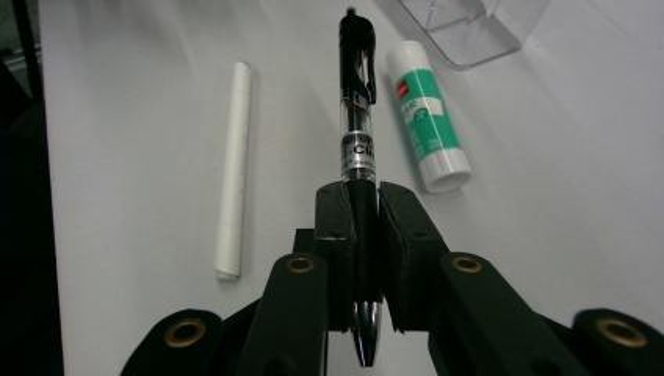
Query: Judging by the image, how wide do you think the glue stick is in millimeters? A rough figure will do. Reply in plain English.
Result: The glue stick is roughly 24 mm across.
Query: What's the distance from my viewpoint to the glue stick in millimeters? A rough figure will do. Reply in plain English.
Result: The range from the camera to the glue stick is 190 mm.
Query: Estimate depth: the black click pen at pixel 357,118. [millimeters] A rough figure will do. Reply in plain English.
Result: The black click pen at pixel 357,118 appears at a camera distance of 110 mm.
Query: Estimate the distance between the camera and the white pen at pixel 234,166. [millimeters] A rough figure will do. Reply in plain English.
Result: The depth at the white pen at pixel 234,166 is 192 mm.
